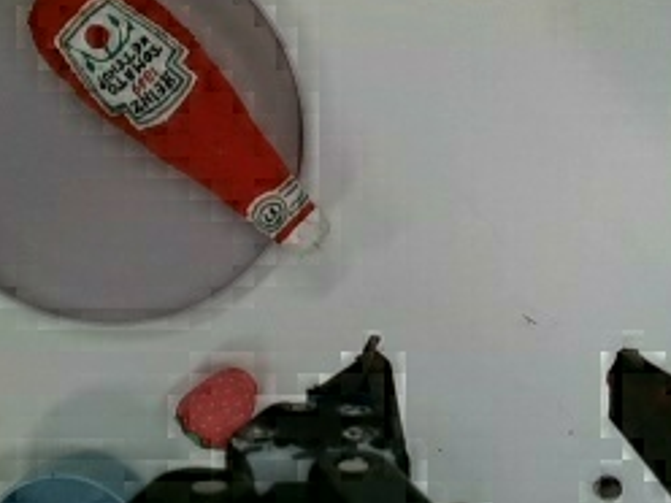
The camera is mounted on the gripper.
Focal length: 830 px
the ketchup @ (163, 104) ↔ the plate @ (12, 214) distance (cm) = 12.6
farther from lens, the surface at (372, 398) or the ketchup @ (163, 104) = ketchup @ (163, 104)
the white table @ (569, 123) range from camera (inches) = 21.1
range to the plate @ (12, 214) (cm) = 52.6
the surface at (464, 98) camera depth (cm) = 53.6
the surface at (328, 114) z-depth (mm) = 534
